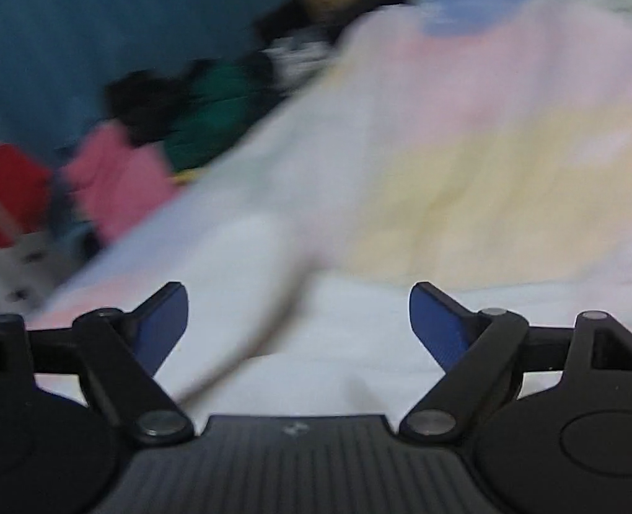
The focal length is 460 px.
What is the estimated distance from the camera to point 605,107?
359 mm

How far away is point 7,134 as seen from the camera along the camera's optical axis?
1.290 m

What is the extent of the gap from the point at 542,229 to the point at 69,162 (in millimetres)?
1540

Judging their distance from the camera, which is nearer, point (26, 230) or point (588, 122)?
point (588, 122)

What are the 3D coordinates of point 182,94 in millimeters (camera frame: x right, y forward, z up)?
(-385, 1227, 460)

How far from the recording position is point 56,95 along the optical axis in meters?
1.337

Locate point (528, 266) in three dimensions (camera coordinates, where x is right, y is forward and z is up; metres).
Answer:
(0.159, 0.321, -0.012)

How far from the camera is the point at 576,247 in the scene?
306 millimetres

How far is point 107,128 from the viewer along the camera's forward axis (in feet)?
4.465

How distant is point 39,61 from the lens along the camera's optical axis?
1.262 m

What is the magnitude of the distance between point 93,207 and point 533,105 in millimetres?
1252

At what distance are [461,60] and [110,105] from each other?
1296 mm

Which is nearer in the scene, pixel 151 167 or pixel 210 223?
pixel 210 223

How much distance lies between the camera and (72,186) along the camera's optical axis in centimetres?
132.1

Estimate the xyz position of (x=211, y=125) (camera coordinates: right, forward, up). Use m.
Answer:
(-0.271, 1.138, 0.336)

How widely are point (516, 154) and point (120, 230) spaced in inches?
44.05

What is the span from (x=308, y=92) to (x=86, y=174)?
944 millimetres

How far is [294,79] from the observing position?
1177mm

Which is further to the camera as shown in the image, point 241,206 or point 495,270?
point 241,206

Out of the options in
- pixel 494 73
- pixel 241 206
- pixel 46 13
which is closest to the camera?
pixel 494 73

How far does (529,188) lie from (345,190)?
0.191 metres

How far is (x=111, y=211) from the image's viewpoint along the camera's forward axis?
4.120 ft

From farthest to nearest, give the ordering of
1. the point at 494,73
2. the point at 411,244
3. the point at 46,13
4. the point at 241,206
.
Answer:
the point at 46,13 → the point at 241,206 → the point at 494,73 → the point at 411,244
